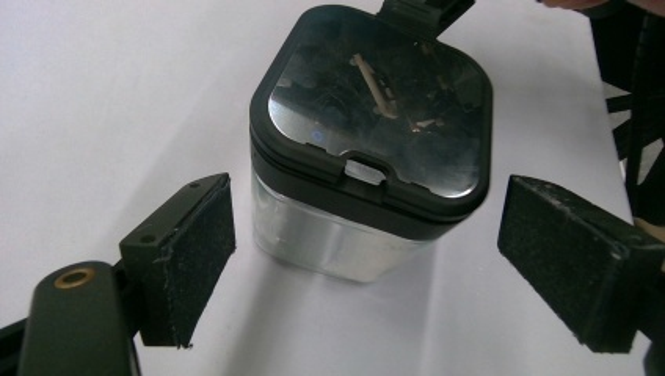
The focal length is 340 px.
Prompt: Give me the range from the camera to the black-rimmed lid @ [374, 118]. I need it in centimeters.
Response: 10.4

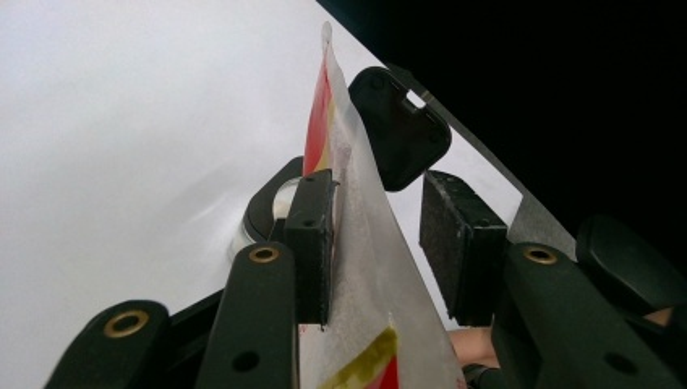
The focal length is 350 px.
Prompt: Give me the range from the camera to the surface at [73, 145]. I need it in centimeters.
Response: 26.6

